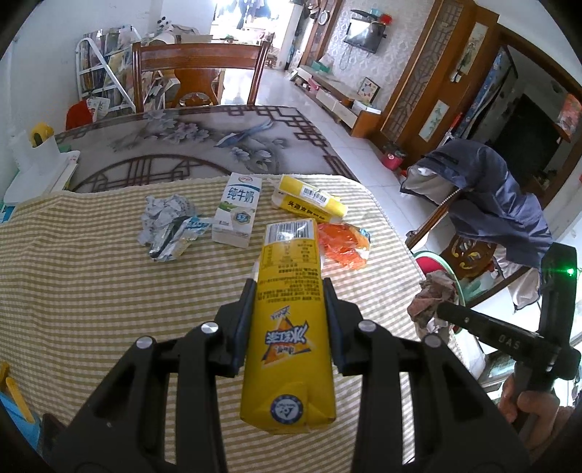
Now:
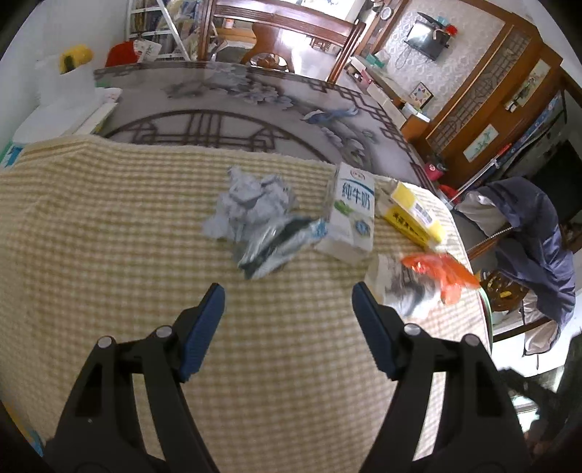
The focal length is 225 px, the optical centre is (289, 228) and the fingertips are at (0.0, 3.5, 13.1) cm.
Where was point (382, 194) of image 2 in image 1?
[275, 189]
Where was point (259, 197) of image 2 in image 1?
[161, 210]
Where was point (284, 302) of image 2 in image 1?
[192, 281]
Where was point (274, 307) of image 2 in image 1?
[185, 285]
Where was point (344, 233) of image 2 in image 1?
[225, 223]
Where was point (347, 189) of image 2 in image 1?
[233, 192]
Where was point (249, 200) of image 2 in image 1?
[156, 214]
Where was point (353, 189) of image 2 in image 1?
[239, 191]
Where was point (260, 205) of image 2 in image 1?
[162, 215]
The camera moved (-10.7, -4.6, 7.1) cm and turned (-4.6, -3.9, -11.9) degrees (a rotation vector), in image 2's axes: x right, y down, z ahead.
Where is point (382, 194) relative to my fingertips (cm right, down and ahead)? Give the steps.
In image 1: (275, 189)
Lens distortion: too large to triangulate
Estimated depth ≈ 27.7 cm
Right of the camera ≈ 12.4 cm
Down from the camera ≈ -4.5 cm
From the fingertips = (right, down, depth) - fingertips = (12.4, -4.5, 27.7) - (0.0, 3.5, 13.1) = (12.4, -8.0, 14.6) cm
Between the fingers? no
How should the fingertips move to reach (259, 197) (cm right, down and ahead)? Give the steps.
In image 1: (161, 210)
Lens distortion: too large to triangulate
Estimated depth ≈ 18.2 cm
Right of the camera = (x - centre x) · depth / focal length = (259 - 289) · 18.2 / 225 = -2.4 cm
Down from the camera = (y - centre y) · depth / focal length = (197 - 228) · 18.2 / 225 = -2.5 cm
From the fingertips = (right, down, depth) - fingertips = (-2.4, -2.5, 18.2) - (0.0, 3.5, 13.1) = (-2.4, -6.0, 5.1) cm
Between the fingers? no
